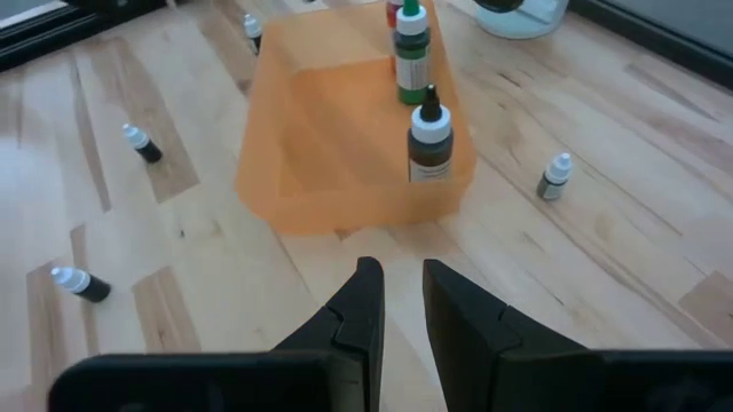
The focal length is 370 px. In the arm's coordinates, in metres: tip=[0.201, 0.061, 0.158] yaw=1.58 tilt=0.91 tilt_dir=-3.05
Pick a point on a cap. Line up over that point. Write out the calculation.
Cap: at (72, 278)
Going straight down, the gripper lands at: (410, 369)
Gap right in the image ≈ -0.268 m
Gap up in the image ≈ 0.065 m
Image right, in the arm's axes = (cos(yaw), sin(yaw)) = (cos(1.58), sin(1.58)) = (-0.009, 1.000)
Image up, in the arm's axes = (-sin(yaw), cos(yaw)) = (-1.000, -0.009)
Move = gap right × image right + gap up × image up = -0.268 × (-0.009, 1.000) + 0.065 × (-1.000, -0.009) = (-0.063, -0.269) m
New position = tip + move = (0.201, 0.061) + (-0.063, -0.269) = (0.138, -0.208) m
Distance to move = √((-0.063)² + (-0.269)²) = 0.276 m
Lined up already (within 0.02 m)? 0.276 ≥ 0.02, so no
